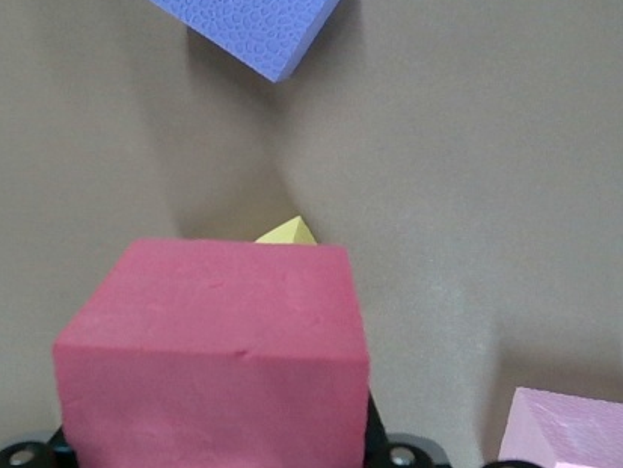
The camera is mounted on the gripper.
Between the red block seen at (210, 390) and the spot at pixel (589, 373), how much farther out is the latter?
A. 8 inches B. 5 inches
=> A.
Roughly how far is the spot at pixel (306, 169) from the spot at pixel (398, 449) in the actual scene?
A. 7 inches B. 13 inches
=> A.
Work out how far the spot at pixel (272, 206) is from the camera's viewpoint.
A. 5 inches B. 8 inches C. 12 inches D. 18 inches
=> C.
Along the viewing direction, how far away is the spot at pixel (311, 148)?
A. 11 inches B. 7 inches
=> A.
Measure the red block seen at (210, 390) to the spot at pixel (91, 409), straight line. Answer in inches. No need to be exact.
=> 1 inch
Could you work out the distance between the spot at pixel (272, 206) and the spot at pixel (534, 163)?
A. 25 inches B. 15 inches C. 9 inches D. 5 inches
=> D.
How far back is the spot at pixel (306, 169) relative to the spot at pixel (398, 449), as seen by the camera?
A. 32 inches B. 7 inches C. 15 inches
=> B.
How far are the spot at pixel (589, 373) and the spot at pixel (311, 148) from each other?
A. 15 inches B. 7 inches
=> B.
